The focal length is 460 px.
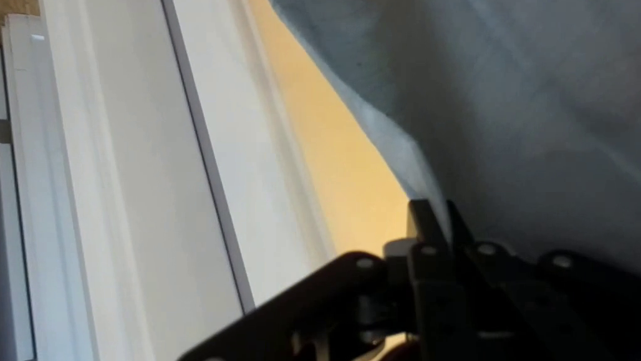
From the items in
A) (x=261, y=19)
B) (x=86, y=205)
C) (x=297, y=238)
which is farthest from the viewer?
(x=86, y=205)

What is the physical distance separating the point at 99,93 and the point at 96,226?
0.305ft

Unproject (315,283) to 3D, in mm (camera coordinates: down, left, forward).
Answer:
(25, 1, 112)

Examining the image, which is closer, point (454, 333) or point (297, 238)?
point (454, 333)

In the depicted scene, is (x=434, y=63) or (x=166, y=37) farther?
(x=166, y=37)

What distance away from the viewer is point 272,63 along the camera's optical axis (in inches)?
10.31

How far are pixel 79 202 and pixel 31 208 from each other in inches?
48.04

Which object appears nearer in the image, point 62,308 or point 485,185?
point 485,185

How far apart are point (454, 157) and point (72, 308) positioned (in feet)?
4.70

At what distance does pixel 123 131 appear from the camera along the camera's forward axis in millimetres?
325

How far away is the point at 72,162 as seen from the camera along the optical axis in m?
0.37

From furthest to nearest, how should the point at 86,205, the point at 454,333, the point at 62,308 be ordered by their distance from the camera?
the point at 62,308
the point at 86,205
the point at 454,333

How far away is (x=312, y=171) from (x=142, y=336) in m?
0.15

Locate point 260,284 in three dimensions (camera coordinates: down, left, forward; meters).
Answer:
(0.057, 0.032, 0.251)

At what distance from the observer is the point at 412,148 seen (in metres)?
0.16

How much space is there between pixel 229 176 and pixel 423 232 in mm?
161

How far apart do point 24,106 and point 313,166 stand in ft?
5.21

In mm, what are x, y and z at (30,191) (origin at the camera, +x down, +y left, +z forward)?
(31, 846, 1401)

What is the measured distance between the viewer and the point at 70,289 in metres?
1.34

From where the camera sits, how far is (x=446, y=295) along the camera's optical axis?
98 millimetres

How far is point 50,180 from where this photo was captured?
4.700 feet

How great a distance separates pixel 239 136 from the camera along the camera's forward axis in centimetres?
26.8

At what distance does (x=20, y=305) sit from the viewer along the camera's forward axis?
1396 millimetres
